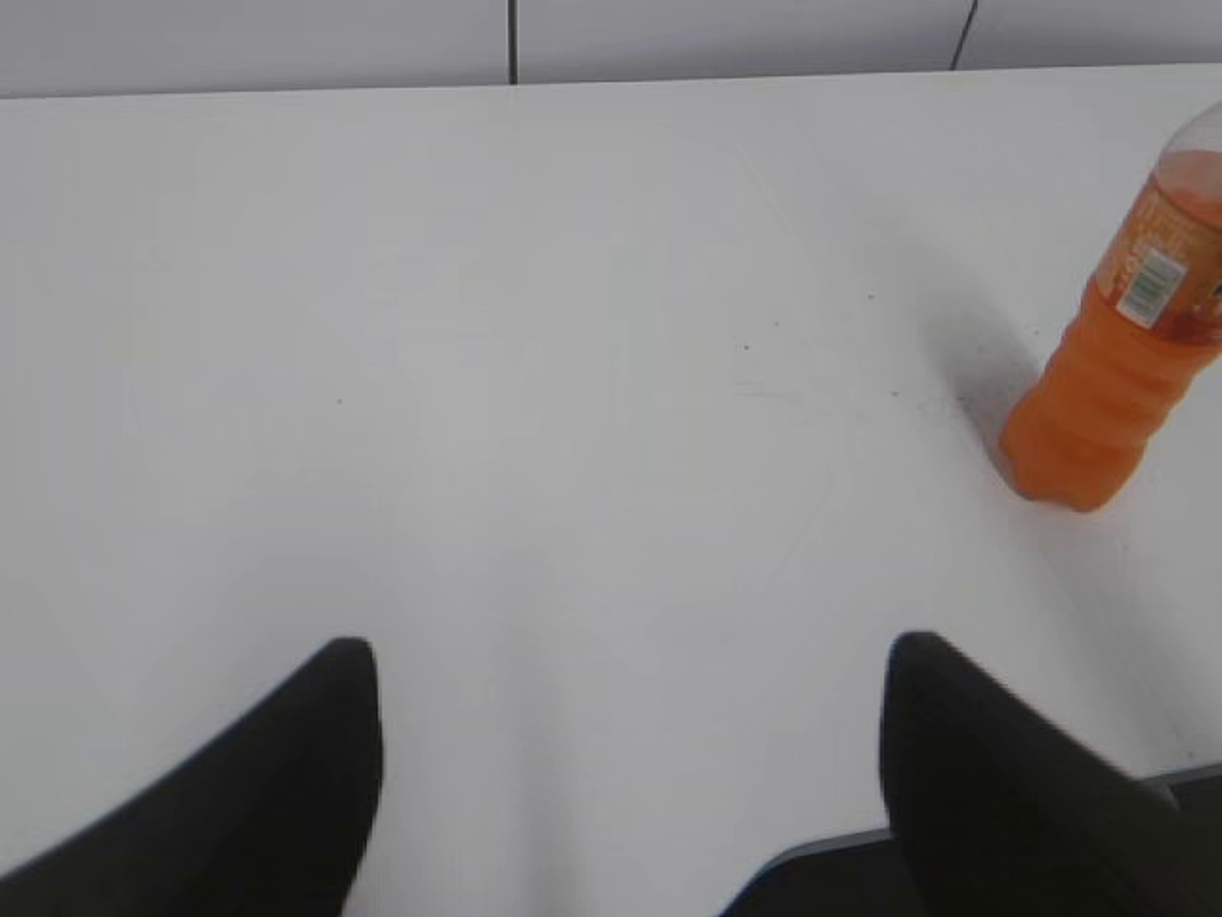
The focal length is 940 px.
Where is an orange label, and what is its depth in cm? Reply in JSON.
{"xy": [1159, 268], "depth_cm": 37.1}
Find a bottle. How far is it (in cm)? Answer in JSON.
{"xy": [1142, 335], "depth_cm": 38.9}
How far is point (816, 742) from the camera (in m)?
0.375
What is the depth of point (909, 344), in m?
0.533
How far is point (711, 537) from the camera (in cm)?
43.7
